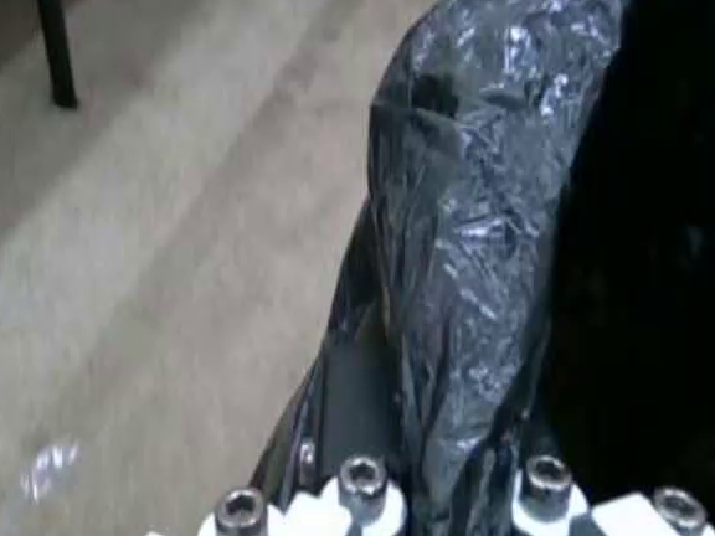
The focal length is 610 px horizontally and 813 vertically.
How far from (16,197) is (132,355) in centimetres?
20.9

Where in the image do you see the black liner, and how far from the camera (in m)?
[471,261], 0.108 m

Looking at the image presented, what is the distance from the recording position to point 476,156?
0.12 metres

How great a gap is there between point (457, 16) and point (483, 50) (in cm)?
1.1

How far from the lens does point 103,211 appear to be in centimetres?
63.9

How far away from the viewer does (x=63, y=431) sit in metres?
0.48

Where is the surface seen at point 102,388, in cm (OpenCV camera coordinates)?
(-21.5, 7.7, 51.0)

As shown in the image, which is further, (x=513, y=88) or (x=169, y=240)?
(x=169, y=240)

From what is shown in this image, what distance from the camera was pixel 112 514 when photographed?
446 mm

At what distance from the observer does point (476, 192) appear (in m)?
0.11

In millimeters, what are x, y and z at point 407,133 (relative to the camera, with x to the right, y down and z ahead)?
(10, -20, 124)

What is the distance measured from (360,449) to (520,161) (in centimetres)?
5.0

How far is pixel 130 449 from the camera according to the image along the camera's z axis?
0.48m

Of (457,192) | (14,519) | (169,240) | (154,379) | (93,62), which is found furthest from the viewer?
(93,62)

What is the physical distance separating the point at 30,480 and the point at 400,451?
1.456 feet

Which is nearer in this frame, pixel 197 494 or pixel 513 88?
pixel 513 88

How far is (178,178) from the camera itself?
0.69 m

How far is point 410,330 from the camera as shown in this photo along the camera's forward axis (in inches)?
4.19
